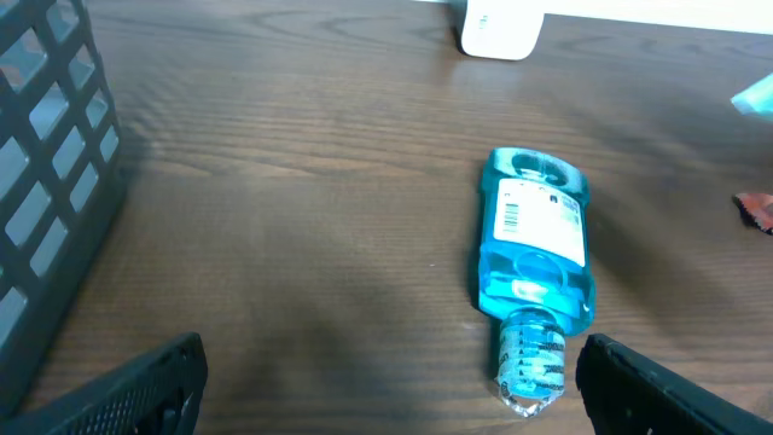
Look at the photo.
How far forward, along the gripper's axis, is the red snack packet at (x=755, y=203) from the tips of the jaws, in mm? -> Around 235 millimeters forward.
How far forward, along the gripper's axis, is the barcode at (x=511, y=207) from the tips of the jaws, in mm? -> Around 158 millimeters forward.
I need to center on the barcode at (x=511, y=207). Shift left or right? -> I'm going with right.
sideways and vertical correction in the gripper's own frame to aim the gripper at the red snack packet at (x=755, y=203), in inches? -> It's 12.4 inches to the right and 2.5 inches down.
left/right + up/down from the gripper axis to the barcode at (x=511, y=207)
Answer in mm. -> The sideways and vertical offset from the gripper's axis to the barcode at (x=511, y=207) is 79 millimeters to the right and 32 millimeters down.
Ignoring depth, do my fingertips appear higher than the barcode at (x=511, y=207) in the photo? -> No.
